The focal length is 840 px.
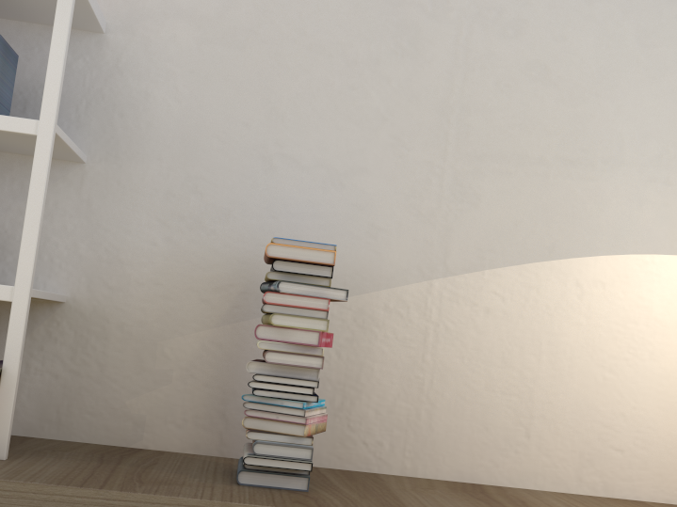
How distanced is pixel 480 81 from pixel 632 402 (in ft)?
4.05

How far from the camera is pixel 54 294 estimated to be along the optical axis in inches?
100

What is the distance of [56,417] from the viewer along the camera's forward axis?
268 cm

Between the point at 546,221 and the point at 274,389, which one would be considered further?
the point at 546,221

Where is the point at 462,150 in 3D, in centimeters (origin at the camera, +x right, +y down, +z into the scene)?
(43, -36, 291)

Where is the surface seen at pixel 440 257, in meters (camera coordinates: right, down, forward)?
(0.35, 0.01, 2.87)

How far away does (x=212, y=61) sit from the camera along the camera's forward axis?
2.84 m

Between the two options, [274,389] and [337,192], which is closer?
[274,389]

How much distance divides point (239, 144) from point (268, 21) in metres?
0.44

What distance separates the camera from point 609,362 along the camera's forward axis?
290 centimetres

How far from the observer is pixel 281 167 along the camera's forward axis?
2836 millimetres

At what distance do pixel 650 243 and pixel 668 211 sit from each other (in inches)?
5.3

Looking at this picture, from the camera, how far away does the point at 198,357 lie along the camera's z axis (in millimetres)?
2749

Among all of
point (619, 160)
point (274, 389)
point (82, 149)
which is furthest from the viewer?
point (619, 160)

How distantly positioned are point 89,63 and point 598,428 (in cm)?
213

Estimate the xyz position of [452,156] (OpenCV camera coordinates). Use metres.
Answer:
(0.39, -0.34, 2.90)

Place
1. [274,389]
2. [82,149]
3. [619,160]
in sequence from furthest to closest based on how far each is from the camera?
[619,160] > [82,149] > [274,389]

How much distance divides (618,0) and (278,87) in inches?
49.8

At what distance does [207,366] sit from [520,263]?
1123mm

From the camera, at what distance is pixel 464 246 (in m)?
2.88

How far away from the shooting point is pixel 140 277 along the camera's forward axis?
2.75 meters

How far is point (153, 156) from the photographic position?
110 inches

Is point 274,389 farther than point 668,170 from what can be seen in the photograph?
No
